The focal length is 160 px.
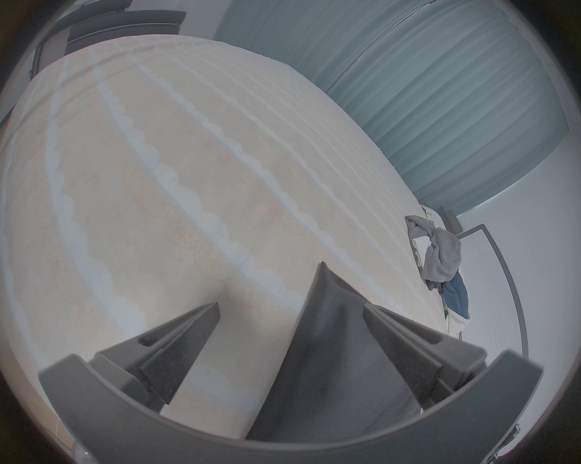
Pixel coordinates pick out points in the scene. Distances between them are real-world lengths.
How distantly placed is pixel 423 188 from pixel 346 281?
162.8cm

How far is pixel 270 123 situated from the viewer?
20.9 cm

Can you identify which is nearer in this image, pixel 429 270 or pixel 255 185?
pixel 255 185

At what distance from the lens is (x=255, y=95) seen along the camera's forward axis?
0.230 m

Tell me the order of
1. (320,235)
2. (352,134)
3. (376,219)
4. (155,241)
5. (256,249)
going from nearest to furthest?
(155,241), (256,249), (320,235), (376,219), (352,134)

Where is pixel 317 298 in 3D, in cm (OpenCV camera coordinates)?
(2.3, 5.4, 12.1)

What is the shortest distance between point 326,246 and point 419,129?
4.949ft

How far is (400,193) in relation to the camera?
58.8 centimetres

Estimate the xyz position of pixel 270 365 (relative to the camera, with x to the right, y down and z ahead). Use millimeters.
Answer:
(-12, 89, 85)

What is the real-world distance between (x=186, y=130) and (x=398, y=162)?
61.79 inches

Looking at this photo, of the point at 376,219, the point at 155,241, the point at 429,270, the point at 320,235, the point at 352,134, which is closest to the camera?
the point at 155,241

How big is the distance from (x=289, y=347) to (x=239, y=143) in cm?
19.7

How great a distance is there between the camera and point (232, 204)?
0.396 ft

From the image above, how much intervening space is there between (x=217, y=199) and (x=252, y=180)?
1.65 inches

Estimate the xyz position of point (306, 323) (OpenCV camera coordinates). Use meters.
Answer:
(0.013, 0.067, 0.106)

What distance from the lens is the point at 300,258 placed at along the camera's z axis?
0.450 ft

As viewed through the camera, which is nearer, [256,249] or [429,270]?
[256,249]

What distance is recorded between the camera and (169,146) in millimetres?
106

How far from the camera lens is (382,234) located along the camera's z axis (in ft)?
0.858

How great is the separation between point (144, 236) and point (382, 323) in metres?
0.146

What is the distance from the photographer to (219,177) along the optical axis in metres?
0.123

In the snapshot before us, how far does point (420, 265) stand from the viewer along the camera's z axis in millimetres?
331

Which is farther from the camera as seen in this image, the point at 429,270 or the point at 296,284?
the point at 429,270
